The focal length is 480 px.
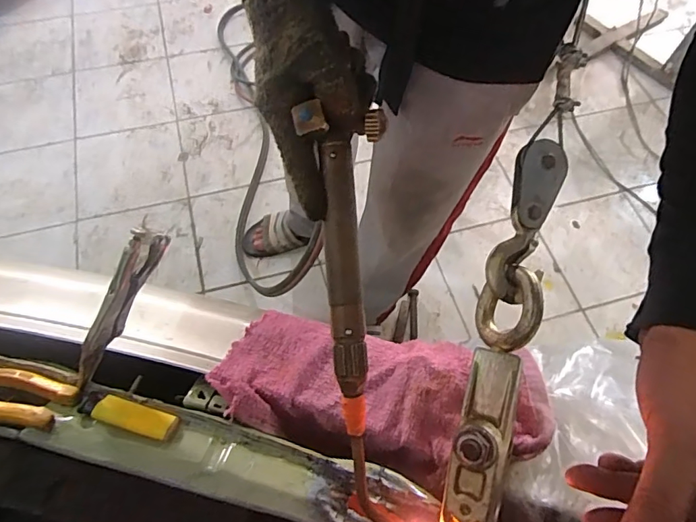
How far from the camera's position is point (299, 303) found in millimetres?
1236

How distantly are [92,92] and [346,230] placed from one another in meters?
1.66

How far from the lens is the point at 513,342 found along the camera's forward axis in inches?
14.96

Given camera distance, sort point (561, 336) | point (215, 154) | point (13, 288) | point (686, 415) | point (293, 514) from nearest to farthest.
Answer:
point (686, 415) → point (293, 514) → point (13, 288) → point (561, 336) → point (215, 154)

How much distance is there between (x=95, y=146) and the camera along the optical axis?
1.54 m

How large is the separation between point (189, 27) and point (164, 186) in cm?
77.9

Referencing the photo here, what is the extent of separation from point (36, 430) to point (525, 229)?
44.4 cm

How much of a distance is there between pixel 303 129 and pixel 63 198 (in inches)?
54.09

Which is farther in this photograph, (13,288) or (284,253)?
(284,253)

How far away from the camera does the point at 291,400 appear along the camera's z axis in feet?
1.47

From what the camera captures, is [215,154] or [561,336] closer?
[561,336]

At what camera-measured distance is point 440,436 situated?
0.44 metres

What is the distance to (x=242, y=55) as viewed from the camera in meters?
1.72

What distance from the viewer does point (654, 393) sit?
0.25m

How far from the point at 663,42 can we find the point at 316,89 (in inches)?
89.31

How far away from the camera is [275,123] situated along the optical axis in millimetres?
356

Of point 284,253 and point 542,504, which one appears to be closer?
point 542,504

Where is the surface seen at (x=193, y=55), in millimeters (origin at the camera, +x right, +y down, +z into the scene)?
(-555, -740, 1738)

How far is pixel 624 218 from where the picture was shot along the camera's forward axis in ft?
4.60

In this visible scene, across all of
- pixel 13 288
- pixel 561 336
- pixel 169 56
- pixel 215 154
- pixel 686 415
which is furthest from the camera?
pixel 169 56

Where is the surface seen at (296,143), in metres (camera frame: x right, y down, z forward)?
(-0.038, -0.087, 0.355)

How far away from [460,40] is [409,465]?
40.9 centimetres

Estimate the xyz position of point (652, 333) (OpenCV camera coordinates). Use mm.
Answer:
(167, 40, 265)
